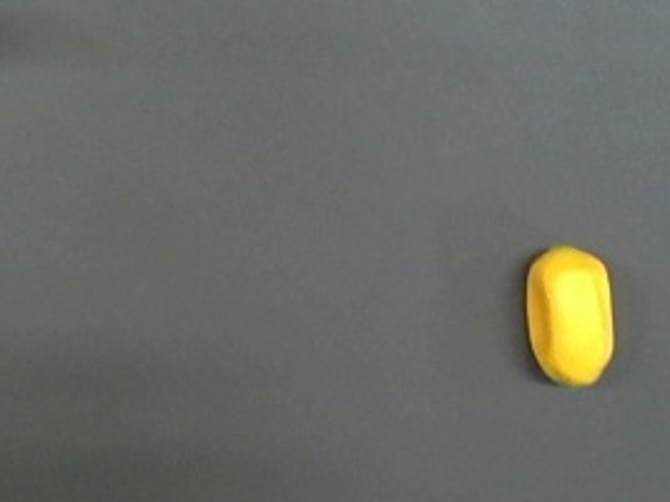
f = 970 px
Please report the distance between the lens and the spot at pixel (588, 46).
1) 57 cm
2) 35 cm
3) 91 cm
1
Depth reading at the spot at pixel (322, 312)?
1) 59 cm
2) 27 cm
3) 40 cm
1
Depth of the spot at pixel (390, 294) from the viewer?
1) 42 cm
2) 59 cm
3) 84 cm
2
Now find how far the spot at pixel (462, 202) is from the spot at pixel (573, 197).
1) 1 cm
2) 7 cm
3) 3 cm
2
